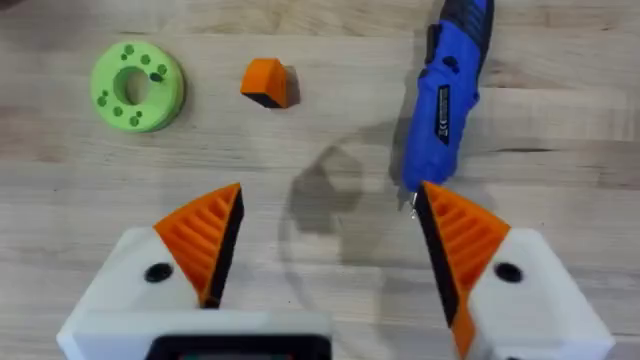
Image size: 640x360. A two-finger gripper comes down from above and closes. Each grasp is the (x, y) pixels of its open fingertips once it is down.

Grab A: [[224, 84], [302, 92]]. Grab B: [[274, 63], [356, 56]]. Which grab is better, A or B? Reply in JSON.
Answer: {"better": "A", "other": "finger_hits_object"}

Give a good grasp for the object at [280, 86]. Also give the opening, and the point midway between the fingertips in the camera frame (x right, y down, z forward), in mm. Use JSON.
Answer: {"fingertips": [[238, 78], [287, 77]], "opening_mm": 42, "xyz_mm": [-51, -81, 305]}

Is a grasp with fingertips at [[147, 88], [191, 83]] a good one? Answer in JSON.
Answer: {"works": true}

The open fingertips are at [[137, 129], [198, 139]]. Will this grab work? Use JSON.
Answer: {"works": false, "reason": "finger_hits_object"}

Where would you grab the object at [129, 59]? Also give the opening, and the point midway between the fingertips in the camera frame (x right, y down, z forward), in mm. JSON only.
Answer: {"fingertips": [[141, 139], [144, 94]], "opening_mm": 46, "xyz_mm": [-184, -58, 370]}

